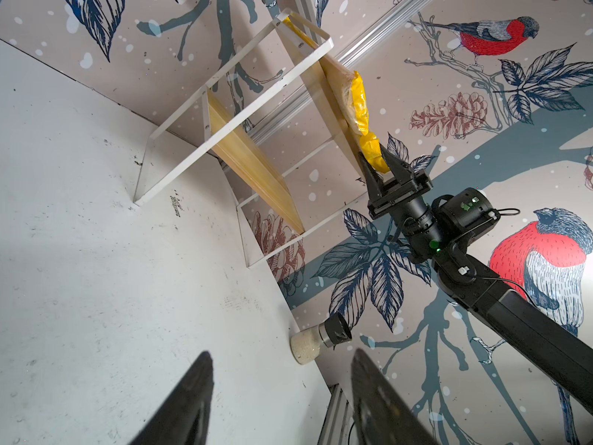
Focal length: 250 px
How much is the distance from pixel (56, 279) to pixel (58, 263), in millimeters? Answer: 16 mm
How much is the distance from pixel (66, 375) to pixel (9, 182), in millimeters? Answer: 193 mm
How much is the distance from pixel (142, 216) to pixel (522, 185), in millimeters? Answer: 789 mm
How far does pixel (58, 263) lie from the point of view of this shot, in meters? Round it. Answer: 0.24 m
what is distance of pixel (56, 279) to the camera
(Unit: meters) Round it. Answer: 0.24 m
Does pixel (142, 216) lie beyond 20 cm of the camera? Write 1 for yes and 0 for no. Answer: 1
